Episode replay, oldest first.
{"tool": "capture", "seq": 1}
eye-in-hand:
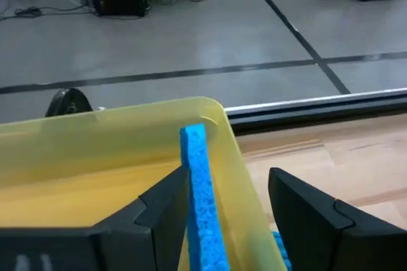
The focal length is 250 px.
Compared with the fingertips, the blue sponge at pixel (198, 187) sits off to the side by 0.7 inches left.
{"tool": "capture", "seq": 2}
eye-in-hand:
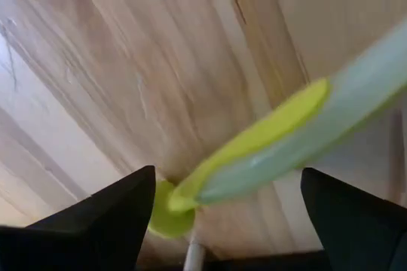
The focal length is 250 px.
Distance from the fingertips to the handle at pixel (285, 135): 1.6 inches.
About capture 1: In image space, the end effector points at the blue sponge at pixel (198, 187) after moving down.
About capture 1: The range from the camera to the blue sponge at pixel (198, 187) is 5.4 inches.
